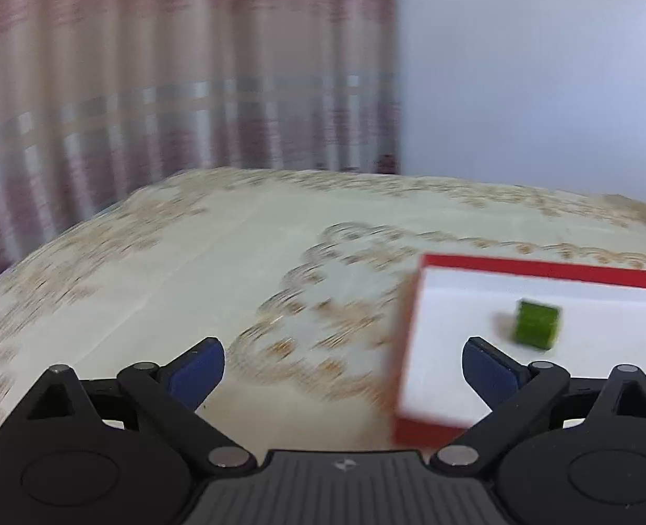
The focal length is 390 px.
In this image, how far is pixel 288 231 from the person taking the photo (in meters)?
0.482

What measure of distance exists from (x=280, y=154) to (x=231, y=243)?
64.0 centimetres

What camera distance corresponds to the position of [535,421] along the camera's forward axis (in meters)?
0.068

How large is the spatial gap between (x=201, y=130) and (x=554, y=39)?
1.035 m

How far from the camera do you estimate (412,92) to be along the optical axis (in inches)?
49.25

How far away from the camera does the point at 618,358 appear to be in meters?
0.238

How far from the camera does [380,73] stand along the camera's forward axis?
1.247 metres

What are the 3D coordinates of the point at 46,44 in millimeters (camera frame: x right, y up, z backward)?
(-561, 423, -540)

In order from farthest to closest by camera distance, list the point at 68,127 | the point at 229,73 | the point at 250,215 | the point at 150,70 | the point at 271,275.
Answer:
the point at 229,73
the point at 150,70
the point at 68,127
the point at 250,215
the point at 271,275

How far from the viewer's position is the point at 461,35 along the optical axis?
104.9 cm

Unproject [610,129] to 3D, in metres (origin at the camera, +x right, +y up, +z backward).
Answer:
(0.850, 0.389, -0.880)

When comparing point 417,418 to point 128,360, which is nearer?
point 417,418

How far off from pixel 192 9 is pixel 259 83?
27.5 centimetres

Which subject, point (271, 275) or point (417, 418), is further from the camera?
point (271, 275)

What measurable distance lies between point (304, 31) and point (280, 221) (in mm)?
745

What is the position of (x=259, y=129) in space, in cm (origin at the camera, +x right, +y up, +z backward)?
(-17.2, 35.4, -99.5)

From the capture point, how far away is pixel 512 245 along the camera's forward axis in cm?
42.1

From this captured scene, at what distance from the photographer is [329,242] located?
448 mm

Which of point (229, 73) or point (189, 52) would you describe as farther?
point (229, 73)

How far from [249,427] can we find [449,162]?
4.055 feet

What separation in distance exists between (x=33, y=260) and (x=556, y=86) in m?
1.320

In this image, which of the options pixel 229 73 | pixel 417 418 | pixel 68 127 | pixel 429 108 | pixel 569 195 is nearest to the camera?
pixel 417 418

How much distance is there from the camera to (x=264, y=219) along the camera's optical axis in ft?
1.688
